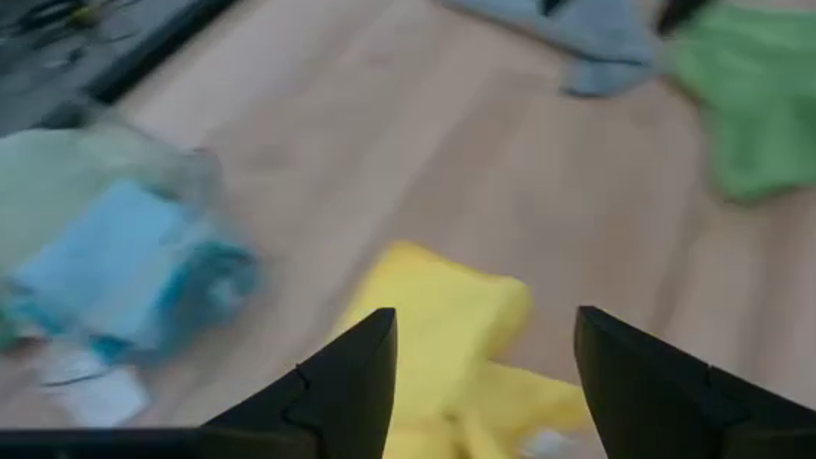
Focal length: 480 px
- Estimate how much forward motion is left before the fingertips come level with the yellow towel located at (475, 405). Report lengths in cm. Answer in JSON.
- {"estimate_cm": 10.0}
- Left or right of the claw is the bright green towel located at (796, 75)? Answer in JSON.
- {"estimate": "right"}
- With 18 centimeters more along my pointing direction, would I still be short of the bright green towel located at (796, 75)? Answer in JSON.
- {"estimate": true}
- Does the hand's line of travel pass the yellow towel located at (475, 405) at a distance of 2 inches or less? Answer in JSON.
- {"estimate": false}
